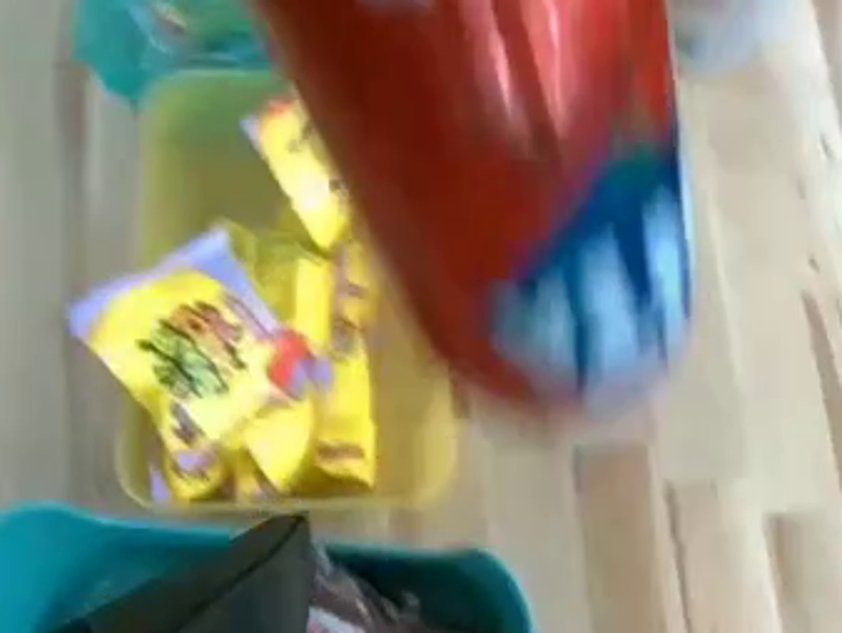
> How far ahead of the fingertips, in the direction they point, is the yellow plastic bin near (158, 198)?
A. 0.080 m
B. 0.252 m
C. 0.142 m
B
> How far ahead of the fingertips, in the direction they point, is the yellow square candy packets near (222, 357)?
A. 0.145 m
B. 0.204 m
B
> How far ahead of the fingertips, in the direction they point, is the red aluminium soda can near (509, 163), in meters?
0.021 m
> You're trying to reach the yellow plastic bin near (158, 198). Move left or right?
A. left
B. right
A
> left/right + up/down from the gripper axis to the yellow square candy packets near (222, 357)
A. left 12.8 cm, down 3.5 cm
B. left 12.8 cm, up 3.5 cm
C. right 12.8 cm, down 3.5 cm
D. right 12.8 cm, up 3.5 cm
A
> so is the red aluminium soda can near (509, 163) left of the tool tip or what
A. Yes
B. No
A
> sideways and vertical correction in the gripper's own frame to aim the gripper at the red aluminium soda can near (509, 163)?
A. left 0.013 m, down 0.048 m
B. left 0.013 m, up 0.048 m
B
